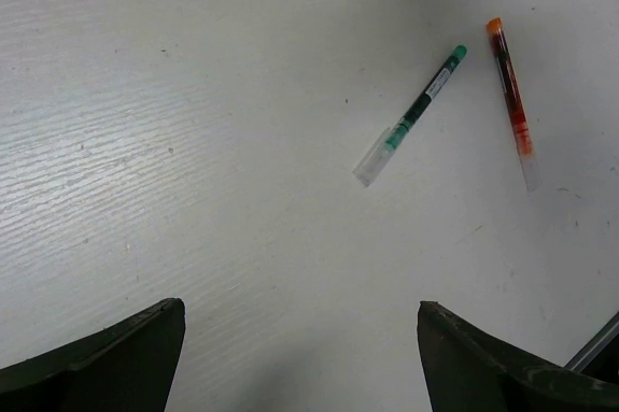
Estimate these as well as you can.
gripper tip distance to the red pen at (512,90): 30.2 centimetres
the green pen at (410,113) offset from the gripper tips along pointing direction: 18.8 centimetres
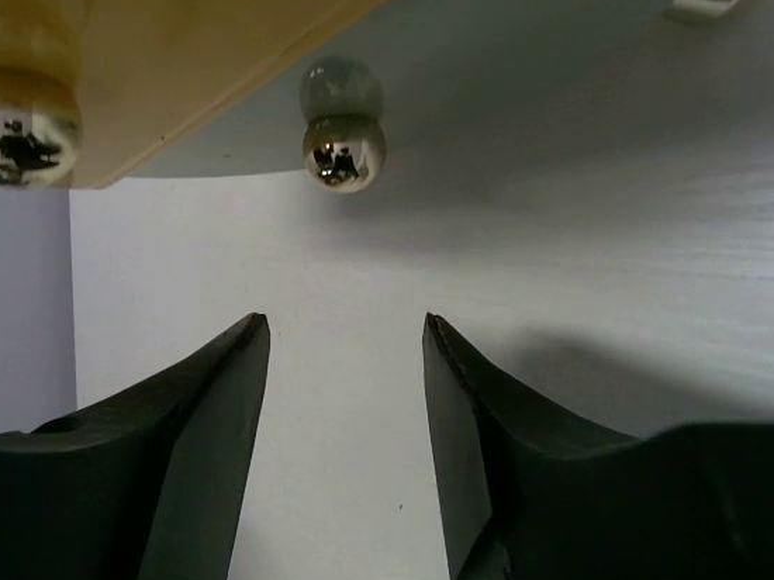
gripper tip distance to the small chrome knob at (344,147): 4.8 centimetres
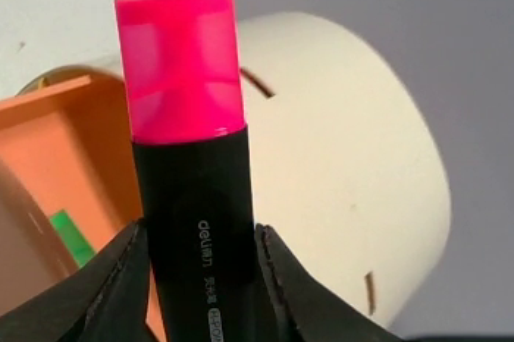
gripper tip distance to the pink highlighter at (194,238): 1.3 centimetres
